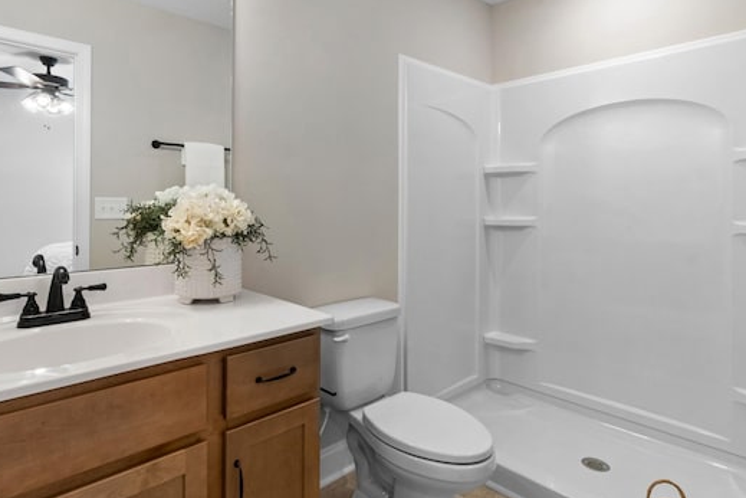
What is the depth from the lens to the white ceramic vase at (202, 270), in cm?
140.4
